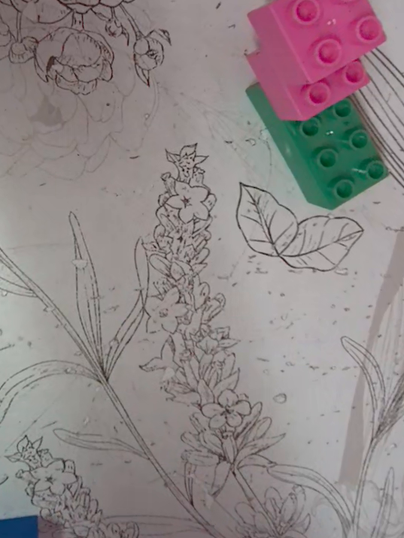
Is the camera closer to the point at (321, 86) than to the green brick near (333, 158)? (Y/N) Y
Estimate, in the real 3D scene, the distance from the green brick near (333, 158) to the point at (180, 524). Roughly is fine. Roughly 8 inches
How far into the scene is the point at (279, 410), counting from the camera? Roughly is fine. Roughly 11 inches
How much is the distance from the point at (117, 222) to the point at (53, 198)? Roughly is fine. Roughly 1 inch
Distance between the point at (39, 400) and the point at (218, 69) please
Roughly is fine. Roughly 7 inches
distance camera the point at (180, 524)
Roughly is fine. Roughly 11 inches
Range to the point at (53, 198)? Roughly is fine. Roughly 9 inches
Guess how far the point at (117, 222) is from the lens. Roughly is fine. Roughly 9 inches
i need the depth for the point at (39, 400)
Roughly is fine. Roughly 10 inches
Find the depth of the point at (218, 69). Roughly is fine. Roughly 9 inches
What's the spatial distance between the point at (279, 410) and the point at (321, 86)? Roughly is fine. Roughly 7 inches
